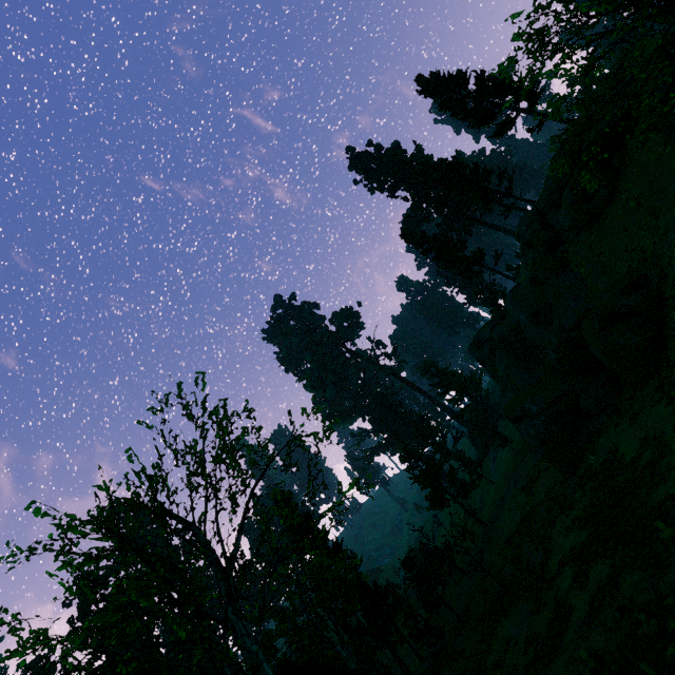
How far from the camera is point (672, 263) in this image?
16.6 meters

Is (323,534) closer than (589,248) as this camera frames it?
Yes

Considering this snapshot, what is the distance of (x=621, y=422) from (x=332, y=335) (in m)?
59.8

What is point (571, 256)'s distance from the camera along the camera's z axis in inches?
1073

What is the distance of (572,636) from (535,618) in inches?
281

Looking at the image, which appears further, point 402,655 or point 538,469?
point 402,655

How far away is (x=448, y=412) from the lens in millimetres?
68125

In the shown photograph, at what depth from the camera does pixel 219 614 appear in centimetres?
7744

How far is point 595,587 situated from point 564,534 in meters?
6.55

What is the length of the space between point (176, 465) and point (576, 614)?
15.2 metres

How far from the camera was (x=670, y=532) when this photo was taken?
8.97 m

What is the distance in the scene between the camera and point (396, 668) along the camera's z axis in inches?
1715

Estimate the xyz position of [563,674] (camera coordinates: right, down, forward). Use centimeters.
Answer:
(651, 970, 971)

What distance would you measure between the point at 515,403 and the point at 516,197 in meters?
25.5

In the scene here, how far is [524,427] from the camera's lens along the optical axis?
75.2ft

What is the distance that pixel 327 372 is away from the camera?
68375mm

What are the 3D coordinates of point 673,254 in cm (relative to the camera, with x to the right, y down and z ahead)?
(1684, -415, 1692)

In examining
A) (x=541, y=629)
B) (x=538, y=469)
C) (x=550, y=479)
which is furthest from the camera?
(x=538, y=469)

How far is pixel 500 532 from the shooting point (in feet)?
101

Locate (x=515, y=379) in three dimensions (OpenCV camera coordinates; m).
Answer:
(17.18, 4.03, 32.62)

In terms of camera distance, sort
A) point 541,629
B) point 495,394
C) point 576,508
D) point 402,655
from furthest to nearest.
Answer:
1. point 495,394
2. point 402,655
3. point 576,508
4. point 541,629

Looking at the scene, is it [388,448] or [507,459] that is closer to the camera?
[507,459]

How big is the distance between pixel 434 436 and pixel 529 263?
4168 cm
